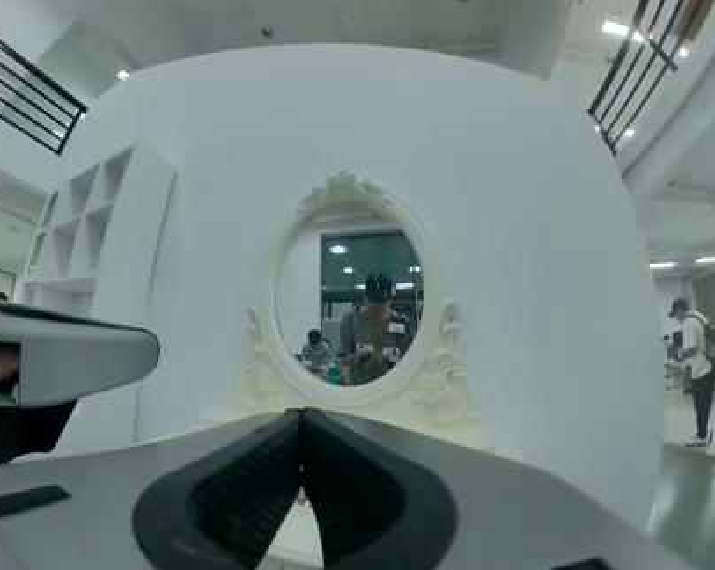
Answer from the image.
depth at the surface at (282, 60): 113.9 cm
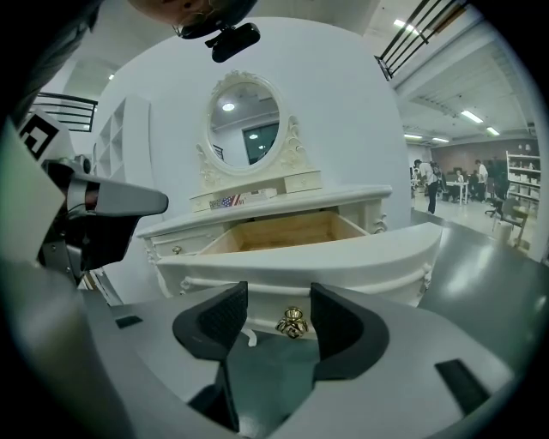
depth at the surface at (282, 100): 56.8 cm
